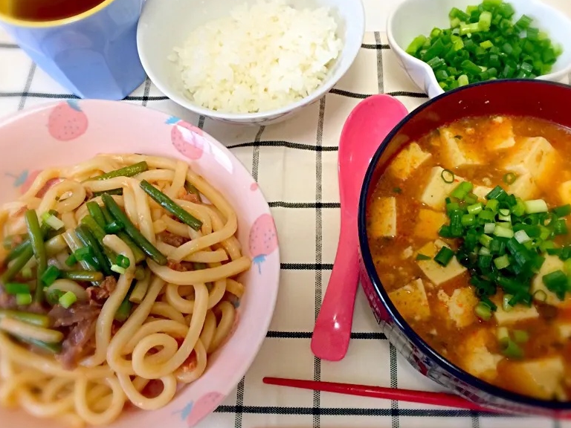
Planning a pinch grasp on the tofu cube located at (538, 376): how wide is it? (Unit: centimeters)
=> 2.2 centimeters.
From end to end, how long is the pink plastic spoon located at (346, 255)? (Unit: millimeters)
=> 141 millimeters.
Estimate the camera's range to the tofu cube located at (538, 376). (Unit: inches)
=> 10.2 inches.
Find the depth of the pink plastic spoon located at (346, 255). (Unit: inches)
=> 12.3 inches.
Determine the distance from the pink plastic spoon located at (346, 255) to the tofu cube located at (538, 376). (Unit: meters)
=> 0.103 meters.
